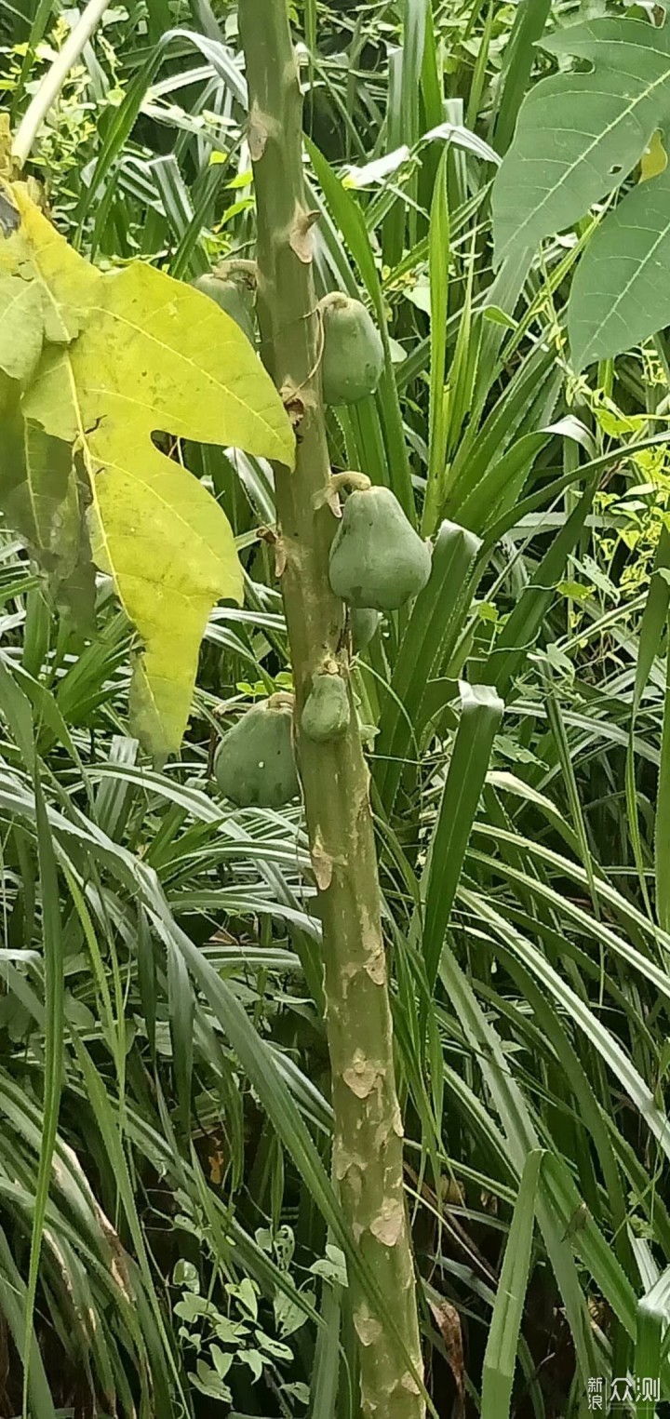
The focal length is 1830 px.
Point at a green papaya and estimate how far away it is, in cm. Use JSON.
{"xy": [376, 554], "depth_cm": 184.0}
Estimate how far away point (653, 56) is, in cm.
165.1
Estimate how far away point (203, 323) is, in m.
1.69
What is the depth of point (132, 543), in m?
1.71
